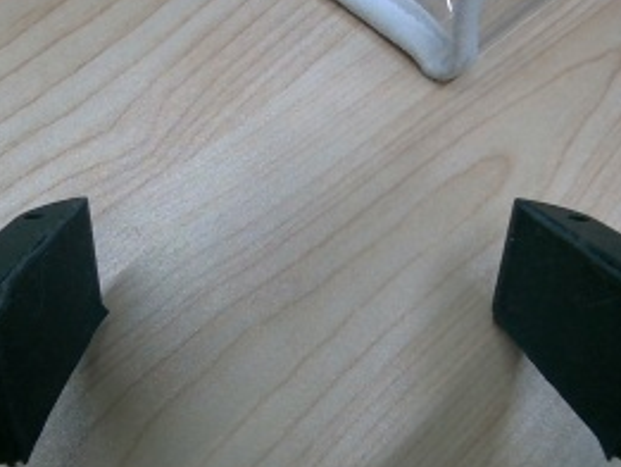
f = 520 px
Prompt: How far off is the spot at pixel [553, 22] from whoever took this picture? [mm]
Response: Approximately 144 mm.

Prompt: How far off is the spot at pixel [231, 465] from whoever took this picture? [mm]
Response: Approximately 90 mm.

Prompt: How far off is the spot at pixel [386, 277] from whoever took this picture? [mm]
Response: Approximately 108 mm.

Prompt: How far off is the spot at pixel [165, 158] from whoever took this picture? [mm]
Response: Approximately 114 mm.

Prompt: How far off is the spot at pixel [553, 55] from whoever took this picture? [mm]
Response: Approximately 140 mm.

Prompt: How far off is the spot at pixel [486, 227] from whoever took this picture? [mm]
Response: Approximately 116 mm.

